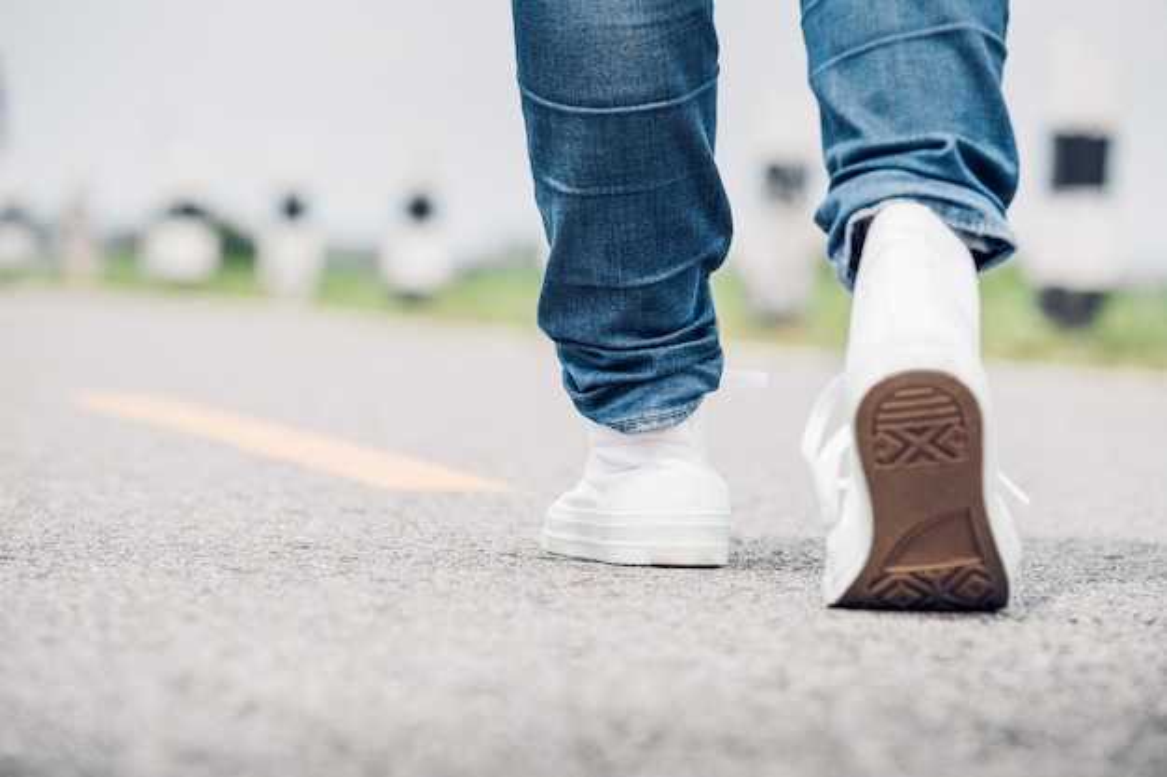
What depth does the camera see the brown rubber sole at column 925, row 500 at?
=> approx. 1.66 metres
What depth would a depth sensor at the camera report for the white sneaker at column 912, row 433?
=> approx. 1.66 metres
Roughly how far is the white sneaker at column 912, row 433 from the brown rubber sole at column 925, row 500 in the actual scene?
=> approx. 0.04 metres
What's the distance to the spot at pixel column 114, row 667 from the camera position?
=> approx. 1.50 metres
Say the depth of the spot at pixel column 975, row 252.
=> approx. 1.79 metres
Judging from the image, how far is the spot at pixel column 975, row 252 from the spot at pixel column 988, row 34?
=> approx. 0.14 metres
